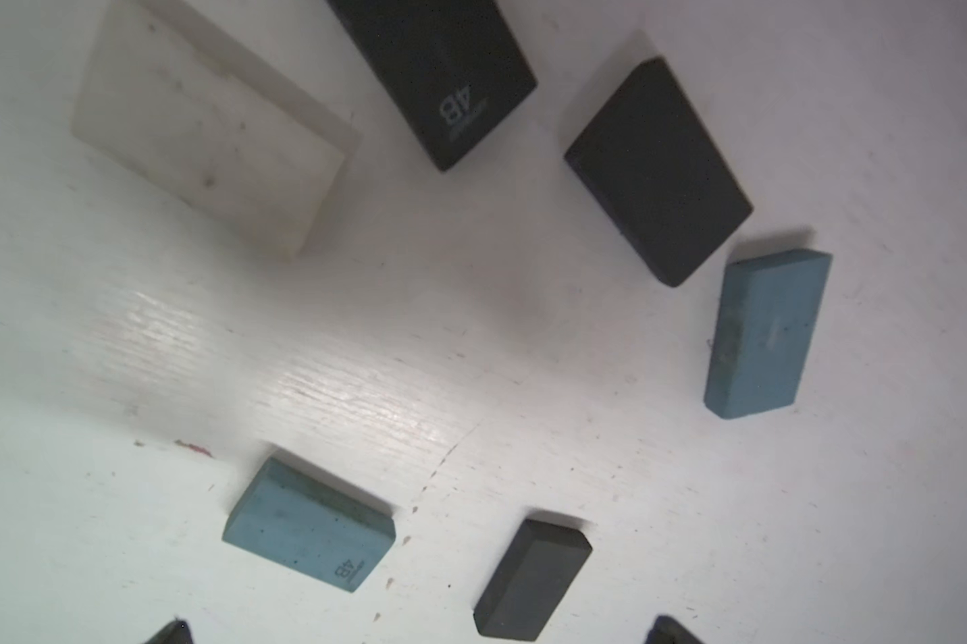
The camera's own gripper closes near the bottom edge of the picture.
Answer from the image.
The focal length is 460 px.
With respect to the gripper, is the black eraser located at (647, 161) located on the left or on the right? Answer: Right
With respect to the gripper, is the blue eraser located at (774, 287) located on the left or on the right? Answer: Right
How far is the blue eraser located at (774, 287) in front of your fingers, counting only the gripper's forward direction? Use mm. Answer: About 59 mm
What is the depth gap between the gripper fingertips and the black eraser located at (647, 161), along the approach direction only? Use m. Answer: About 0.052 m
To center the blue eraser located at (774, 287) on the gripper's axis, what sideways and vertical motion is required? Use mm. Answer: Right 95 mm and up 54 mm
